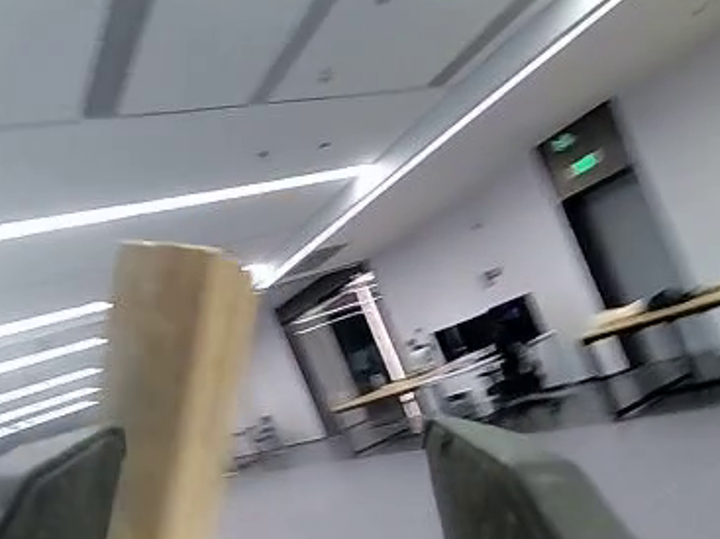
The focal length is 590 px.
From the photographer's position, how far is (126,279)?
12.4 cm

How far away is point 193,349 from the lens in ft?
0.394

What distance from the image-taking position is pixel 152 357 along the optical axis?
0.119m

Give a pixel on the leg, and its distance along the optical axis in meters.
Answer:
[163,502], 0.114 meters

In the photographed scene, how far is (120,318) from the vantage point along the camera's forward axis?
12.2 centimetres

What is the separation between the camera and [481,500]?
75 millimetres

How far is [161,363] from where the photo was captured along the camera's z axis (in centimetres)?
11.8
